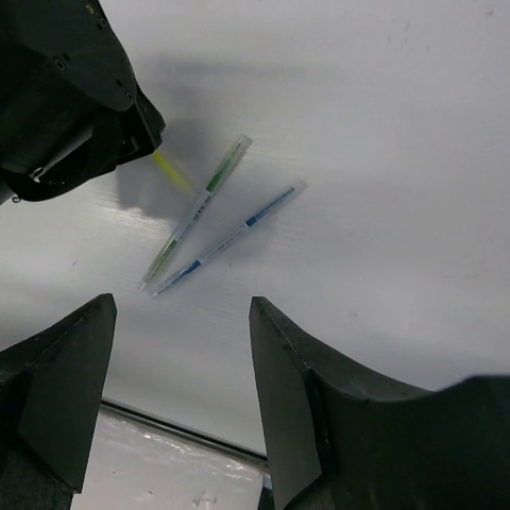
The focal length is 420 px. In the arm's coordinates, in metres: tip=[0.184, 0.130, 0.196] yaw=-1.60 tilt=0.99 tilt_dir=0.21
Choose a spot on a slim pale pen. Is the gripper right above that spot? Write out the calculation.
Slim pale pen: at (211, 254)
Spot straight below the gripper: (273, 293)
Offset right in the image ≈ -0.048 m
Offset up in the image ≈ 0.032 m
Image right, in the arm's axes = (cos(yaw), sin(yaw)) = (cos(-1.60), sin(-1.60)) = (-0.029, -1.000)
Image up, in the arm's axes = (-sin(yaw), cos(yaw)) = (1.000, -0.029)
Move = offset right × image right + offset up × image up = -0.048 × (-0.029, -1.000) + 0.032 × (1.000, -0.029) = (0.033, 0.047) m
Target = tip + move = (0.184, 0.130) + (0.033, 0.047) = (0.217, 0.177) m
Distance to move = √(0.033² + 0.047²) = 0.057 m
Lined up (within 0.02 m)? 0.057 ≥ 0.02, so no
